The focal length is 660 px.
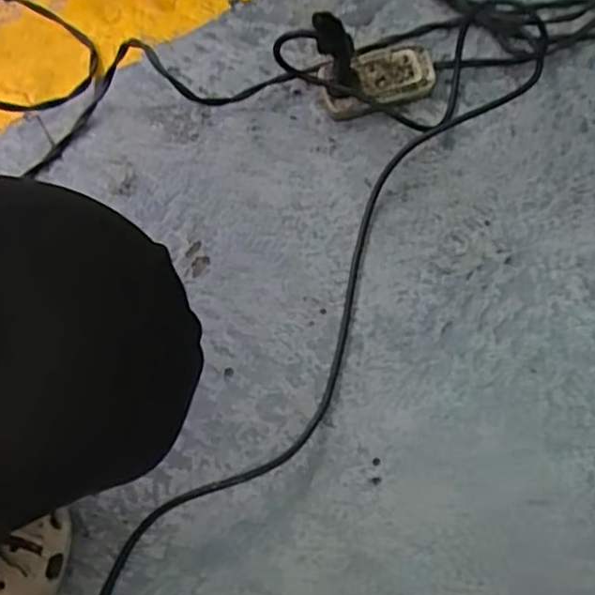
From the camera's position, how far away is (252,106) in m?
0.696

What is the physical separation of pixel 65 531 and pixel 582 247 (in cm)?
54.4

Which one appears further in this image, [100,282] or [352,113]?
[352,113]

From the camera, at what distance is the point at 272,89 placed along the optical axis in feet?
2.268

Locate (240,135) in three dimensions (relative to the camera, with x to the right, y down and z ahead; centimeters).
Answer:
(-5.9, -16.8, 69.1)

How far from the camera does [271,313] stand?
2.100 ft

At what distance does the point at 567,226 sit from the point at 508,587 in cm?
34.5

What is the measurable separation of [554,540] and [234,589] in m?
0.287

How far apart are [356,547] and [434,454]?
10.9 cm

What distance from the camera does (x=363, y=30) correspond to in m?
0.699

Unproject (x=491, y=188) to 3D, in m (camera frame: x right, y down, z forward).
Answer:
(0.195, -0.110, 0.658)

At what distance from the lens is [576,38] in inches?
26.76

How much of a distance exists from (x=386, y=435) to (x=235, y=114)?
359 millimetres

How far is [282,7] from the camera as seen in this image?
699 mm

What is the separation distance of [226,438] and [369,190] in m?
0.281

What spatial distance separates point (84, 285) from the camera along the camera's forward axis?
263mm

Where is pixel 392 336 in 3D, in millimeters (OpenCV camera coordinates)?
(92, 38, 633)

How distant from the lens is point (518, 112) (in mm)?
672

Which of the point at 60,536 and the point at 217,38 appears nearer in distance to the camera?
the point at 60,536

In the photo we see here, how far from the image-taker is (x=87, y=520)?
1.959 feet

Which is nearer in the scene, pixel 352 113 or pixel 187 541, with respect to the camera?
pixel 187 541

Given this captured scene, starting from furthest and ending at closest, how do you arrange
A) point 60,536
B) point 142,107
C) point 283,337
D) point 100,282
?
point 142,107
point 283,337
point 60,536
point 100,282

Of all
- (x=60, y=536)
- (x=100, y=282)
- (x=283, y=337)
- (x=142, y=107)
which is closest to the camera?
(x=100, y=282)
